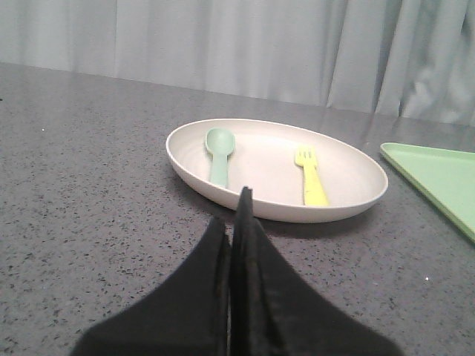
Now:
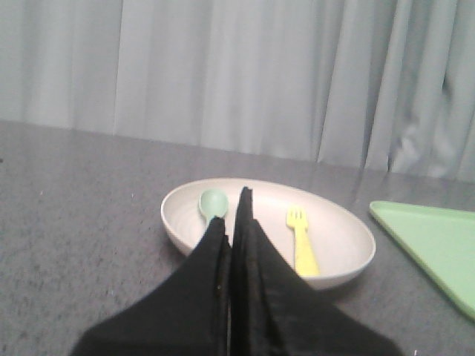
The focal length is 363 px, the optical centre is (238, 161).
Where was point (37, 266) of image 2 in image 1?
[41, 196]
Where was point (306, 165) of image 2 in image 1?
[314, 109]
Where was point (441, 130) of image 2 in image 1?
[457, 73]
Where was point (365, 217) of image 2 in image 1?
[376, 158]
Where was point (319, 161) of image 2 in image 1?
[328, 105]
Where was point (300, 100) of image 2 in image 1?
[310, 40]
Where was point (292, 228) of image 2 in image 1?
[301, 166]
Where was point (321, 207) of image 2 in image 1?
[331, 146]
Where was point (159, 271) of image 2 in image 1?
[167, 203]
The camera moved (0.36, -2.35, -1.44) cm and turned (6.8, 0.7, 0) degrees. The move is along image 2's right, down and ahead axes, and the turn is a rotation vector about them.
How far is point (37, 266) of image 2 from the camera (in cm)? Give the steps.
Same point in image 1: (41, 196)
Lens distortion: small
Without the rotation = (41, 196) rotated by (-6.8, -0.7, 0) degrees = (31, 241)
Disparity in y = 241 - 266 = -25 px
Pixels from centre = 241 - 161 = 80 px
Depth = (focal length × move down - pixels from centre × move ahead) / disparity = (363 × (-2.35) - 80 × (-1.44)) / (-25) = (-853.05 - (-115.2)) / (-25) = -737.85 / (-25) = 29.5 cm
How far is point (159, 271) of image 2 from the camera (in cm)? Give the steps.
Same point in image 1: (167, 203)
Lens distortion: small
Without the rotation = (167, 203) rotated by (-6.8, -0.7, 0) degrees = (161, 248)
Disparity in y = 248 - 271 = -23 px
Pixels from centre = 248 - 161 = 87 px
Depth = (focal length × move down - pixels from centre × move ahead) / disparity = (363 × (-2.35) - 87 × (-1.44)) / (-23) = (-853.05 - (-125.28)) / (-23) = -727.77 / (-23) = 31.6 cm
